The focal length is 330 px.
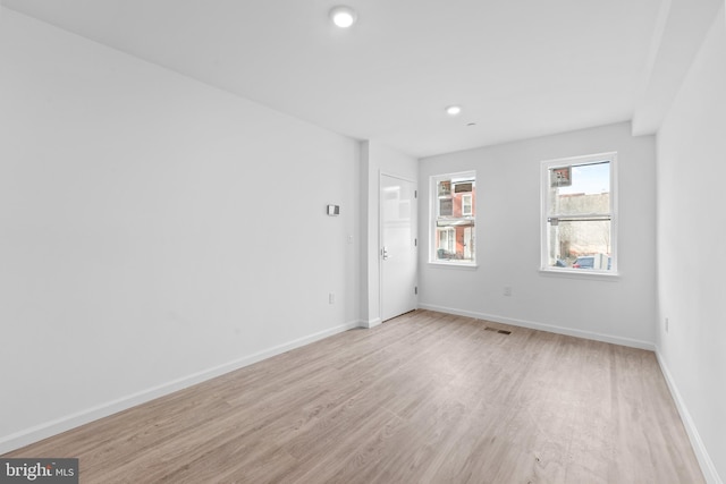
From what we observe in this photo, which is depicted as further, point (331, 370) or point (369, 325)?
point (369, 325)

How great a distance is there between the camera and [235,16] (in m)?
1.95

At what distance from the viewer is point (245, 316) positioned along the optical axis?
3109 millimetres

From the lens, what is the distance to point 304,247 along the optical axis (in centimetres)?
367

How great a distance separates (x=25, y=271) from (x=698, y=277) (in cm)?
399

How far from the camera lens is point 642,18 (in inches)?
75.5

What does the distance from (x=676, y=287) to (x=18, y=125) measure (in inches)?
180

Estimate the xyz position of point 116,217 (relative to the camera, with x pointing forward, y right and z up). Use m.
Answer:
(2.29, -1.73, 0.18)

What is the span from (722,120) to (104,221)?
3.60 m

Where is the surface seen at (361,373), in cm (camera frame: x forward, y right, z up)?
(296, -2, -119)

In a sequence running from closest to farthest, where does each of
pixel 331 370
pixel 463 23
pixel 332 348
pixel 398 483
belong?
1. pixel 398 483
2. pixel 463 23
3. pixel 331 370
4. pixel 332 348

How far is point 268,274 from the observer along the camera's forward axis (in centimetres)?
330

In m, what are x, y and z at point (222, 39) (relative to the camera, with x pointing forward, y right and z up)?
(2.17, -0.93, 1.35)

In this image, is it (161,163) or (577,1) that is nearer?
(577,1)

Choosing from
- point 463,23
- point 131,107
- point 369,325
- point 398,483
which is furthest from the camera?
point 369,325

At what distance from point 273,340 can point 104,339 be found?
1.45m

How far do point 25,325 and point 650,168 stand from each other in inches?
217

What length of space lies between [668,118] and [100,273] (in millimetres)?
4663

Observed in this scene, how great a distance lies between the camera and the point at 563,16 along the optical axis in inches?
75.6

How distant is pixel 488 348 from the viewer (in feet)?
11.8

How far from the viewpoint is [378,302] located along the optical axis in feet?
14.9

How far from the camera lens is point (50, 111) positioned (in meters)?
2.03

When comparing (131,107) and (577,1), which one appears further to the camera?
(131,107)
